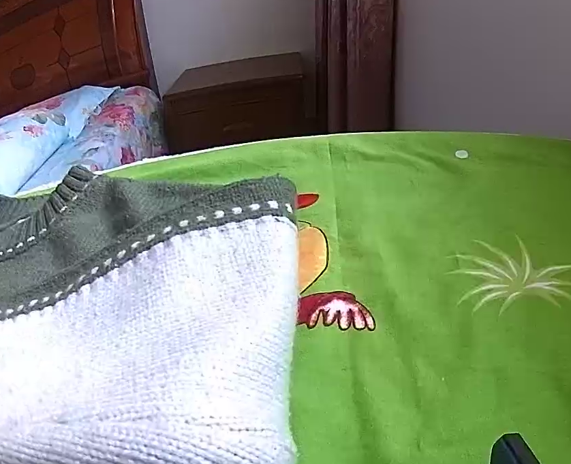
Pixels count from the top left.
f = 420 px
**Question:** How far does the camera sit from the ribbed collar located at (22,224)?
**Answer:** 10.7 inches

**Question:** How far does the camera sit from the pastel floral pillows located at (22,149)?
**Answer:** 36.5 inches

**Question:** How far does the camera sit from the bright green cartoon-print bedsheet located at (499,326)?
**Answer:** 6.2 inches

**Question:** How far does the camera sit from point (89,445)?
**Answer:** 3.8 inches

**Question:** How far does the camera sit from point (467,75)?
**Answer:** 28.4 inches

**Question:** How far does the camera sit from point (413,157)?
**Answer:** 11.3 inches

